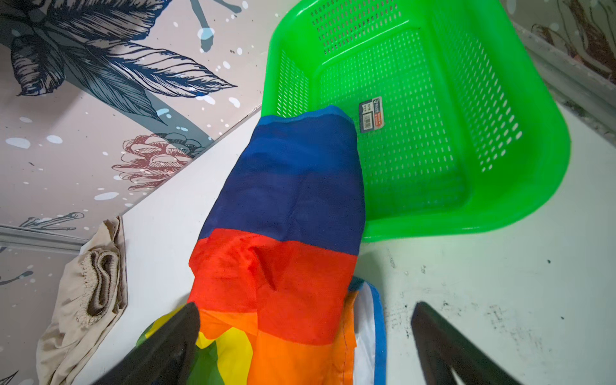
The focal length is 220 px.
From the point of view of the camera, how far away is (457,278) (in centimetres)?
21.7

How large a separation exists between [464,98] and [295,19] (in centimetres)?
28.2

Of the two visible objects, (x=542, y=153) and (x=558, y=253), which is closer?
(x=542, y=153)

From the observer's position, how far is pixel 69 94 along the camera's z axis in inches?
16.31

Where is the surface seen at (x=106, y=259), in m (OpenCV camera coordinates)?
(-0.503, 0.164, 0.541)

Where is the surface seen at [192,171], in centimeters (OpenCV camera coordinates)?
(-28.0, -4.0, 52.9)

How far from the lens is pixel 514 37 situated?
175 mm

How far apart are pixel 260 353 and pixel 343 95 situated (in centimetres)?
34.9

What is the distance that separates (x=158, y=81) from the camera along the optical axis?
436 millimetres

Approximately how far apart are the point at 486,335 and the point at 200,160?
569 mm

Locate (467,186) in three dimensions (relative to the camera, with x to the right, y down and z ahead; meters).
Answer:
(0.176, -0.003, 0.237)

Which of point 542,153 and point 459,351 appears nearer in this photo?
point 459,351

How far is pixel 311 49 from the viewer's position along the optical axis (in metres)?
0.394

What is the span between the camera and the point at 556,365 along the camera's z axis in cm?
16.9

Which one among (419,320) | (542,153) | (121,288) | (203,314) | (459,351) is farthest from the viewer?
(121,288)

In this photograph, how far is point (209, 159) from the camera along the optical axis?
20.11 inches

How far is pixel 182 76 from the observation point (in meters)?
0.439

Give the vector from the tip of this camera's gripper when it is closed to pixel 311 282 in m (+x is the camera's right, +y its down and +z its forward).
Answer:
(0.004, 0.014, 0.067)

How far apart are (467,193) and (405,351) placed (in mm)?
168

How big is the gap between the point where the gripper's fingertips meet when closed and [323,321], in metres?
0.073

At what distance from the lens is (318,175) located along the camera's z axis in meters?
0.201

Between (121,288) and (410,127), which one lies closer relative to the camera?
(410,127)

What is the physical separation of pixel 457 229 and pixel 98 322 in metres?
0.670

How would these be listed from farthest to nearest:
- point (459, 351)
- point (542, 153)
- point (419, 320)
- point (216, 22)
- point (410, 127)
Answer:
1. point (216, 22)
2. point (410, 127)
3. point (542, 153)
4. point (419, 320)
5. point (459, 351)

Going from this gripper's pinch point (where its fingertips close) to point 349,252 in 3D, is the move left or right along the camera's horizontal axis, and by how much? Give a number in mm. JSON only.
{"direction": "right", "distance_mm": 34}

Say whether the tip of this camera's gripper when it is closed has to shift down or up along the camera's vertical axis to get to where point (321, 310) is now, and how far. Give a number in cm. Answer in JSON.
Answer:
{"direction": "down", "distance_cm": 3.1}

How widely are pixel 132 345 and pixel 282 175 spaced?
0.481 meters
